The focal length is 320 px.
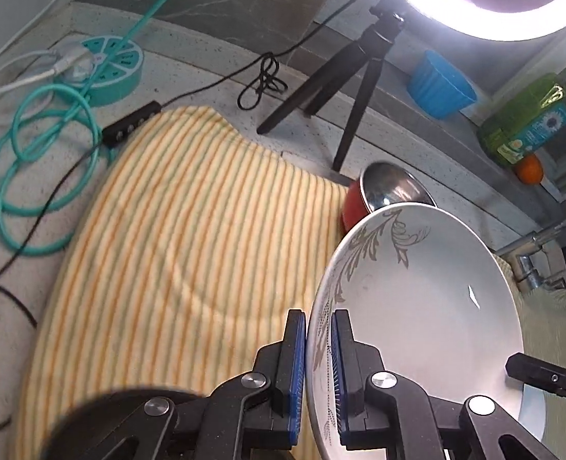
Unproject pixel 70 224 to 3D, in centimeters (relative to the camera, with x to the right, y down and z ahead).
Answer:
(-19.2, -0.6, 23.8)

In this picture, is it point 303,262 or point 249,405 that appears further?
point 303,262

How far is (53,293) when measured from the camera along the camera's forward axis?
0.589 ft

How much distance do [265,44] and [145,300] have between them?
1.129ft

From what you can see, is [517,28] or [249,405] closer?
[249,405]

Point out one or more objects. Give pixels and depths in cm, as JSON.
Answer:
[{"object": "white plate", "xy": [422, 301], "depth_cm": 17.7}, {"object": "striped towel", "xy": [182, 246], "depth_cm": 24.1}]

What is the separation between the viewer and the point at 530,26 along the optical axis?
7.74 inches

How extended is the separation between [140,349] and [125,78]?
11.27 inches

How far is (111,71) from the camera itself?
0.29 meters

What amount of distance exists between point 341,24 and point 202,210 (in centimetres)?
38.5

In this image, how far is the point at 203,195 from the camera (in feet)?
0.89

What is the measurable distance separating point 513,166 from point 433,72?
0.999 ft

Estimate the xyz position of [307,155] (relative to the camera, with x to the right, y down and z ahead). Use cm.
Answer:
(3.1, -9.5, 39.7)

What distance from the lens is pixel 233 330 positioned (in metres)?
0.23

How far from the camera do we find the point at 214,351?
0.21 metres

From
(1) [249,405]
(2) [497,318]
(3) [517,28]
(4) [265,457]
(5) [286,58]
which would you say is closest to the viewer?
(1) [249,405]

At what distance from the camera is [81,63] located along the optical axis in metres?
0.26

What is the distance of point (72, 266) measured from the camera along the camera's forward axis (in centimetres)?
19.2
